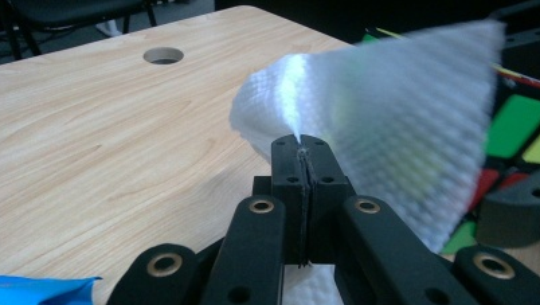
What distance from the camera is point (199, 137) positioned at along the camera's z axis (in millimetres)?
268

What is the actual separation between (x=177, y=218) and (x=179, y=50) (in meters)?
0.266

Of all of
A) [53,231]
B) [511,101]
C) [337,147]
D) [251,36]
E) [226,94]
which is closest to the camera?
[511,101]

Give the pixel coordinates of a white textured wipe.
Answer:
[388,116]

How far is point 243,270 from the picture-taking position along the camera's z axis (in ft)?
0.174

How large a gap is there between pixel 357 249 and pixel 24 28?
1.112 m

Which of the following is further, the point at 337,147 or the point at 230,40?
the point at 230,40

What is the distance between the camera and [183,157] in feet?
0.813

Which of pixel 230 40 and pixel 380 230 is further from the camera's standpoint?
pixel 230 40

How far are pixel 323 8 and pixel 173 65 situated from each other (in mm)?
725

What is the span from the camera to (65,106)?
11.01 inches

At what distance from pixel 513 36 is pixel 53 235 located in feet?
0.898

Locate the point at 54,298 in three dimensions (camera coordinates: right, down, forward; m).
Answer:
(-0.088, 0.060, 0.118)

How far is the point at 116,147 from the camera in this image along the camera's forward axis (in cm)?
24.8

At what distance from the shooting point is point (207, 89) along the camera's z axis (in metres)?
0.328

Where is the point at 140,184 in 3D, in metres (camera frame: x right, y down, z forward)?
(-0.099, 0.025, 0.222)

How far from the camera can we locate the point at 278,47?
0.428m

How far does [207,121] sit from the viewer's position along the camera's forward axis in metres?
0.286

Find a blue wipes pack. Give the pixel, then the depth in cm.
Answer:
[32,292], 10.9 cm
